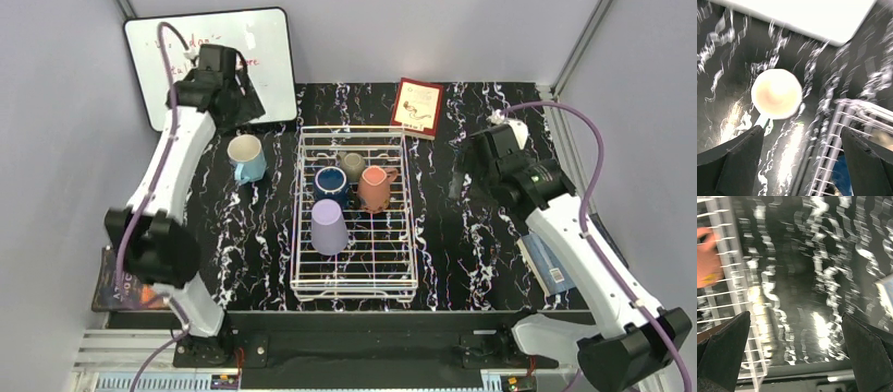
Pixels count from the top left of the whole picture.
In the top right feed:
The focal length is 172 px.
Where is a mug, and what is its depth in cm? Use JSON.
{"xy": [776, 93], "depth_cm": 28.2}
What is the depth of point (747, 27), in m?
0.373
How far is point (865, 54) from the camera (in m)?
0.428
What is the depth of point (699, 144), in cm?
36.7
